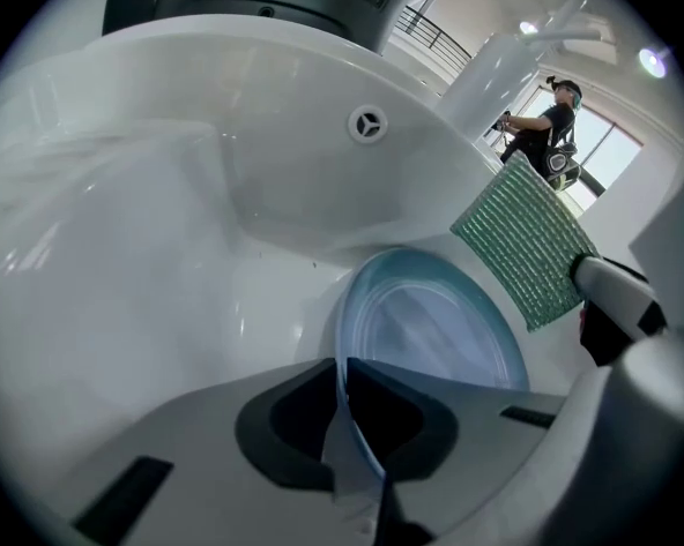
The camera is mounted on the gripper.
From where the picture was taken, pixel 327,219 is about 15 cm away.
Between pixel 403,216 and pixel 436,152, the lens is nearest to pixel 436,152.
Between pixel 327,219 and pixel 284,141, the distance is 7 cm.
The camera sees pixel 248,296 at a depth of 13 cm.
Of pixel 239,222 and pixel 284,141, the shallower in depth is pixel 284,141.
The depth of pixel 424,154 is 12 cm.
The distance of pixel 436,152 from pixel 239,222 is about 17 cm.
